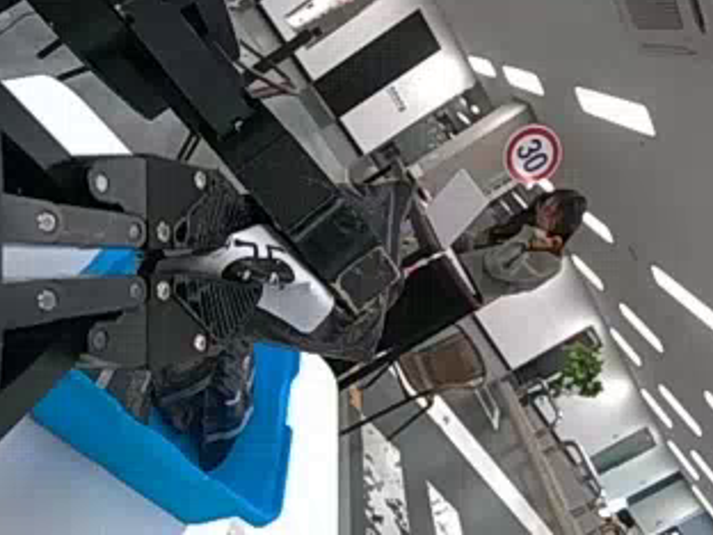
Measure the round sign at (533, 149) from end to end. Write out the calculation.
Physical size ≈ 41.5 cm
Endpoints: (533, 124), (533, 181)
Size in the image = 181 - 124 = 57 px
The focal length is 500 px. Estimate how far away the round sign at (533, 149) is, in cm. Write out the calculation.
Depth = focal length × physical size / size in the image = 500 × 41.5 / 57 = 364.0 cm
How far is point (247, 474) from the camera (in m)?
0.451
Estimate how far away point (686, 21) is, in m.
2.721
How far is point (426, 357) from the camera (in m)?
2.615
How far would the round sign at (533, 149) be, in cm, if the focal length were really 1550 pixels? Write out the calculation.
Depth = focal length × physical size / size in the image = 1550 × 41.5 / 57 = 1128.5 cm
